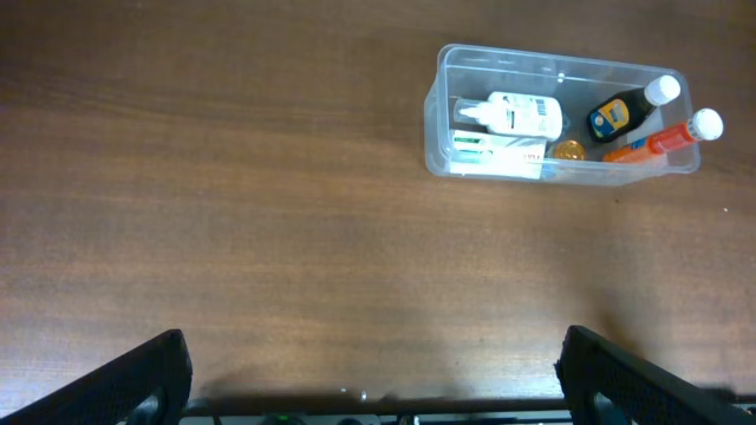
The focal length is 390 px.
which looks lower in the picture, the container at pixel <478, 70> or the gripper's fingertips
The gripper's fingertips.
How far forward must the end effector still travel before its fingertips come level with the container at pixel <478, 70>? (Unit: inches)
About 16.6 inches.
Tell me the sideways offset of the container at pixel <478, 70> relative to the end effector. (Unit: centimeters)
12.0 centimeters right.
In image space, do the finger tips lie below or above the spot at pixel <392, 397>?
Above.
